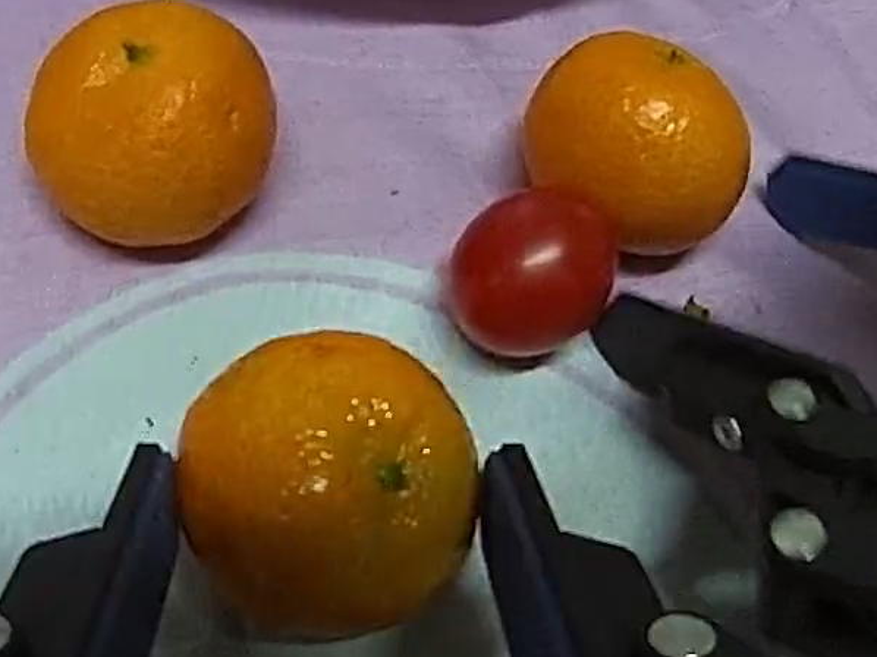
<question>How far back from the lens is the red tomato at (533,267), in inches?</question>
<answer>Approx. 5.6 inches</answer>
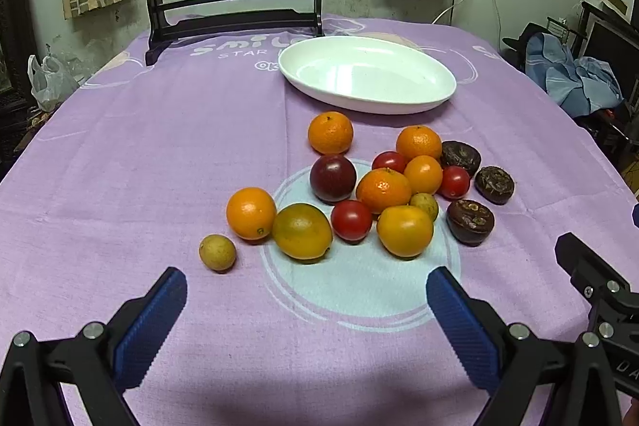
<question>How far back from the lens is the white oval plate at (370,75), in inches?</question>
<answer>Approx. 16.4 inches</answer>
